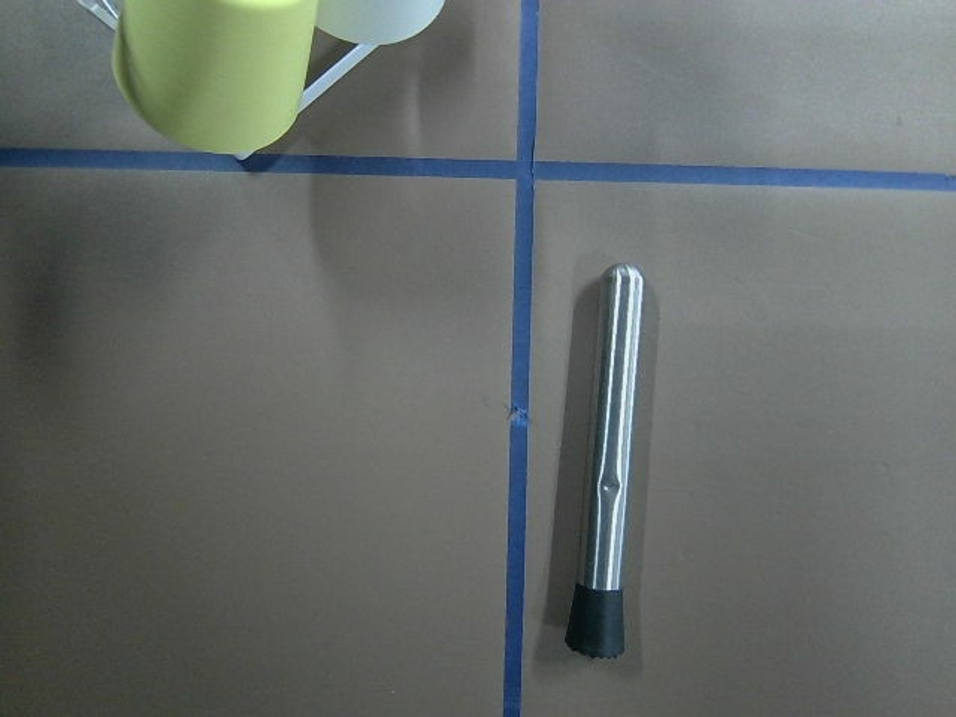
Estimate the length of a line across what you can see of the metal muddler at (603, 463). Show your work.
Real size: about 20.6 cm
Endpoints: (593, 656), (614, 267)
Size in pixels = sqrt((614 - 593)^2 + (656 - 267)^2) = 390 px
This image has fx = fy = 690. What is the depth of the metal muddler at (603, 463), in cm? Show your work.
Depth = focal length * real size / size in pixels = 690 * 20.6 / 390 = 36.4 cm
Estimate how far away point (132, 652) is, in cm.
38.6
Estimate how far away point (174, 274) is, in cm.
37.6
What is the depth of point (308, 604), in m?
0.387
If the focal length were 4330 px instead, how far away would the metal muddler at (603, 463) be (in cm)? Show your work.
Depth = focal length * real size / size in pixels = 4330 * 20.6 / 390 = 228.7 cm
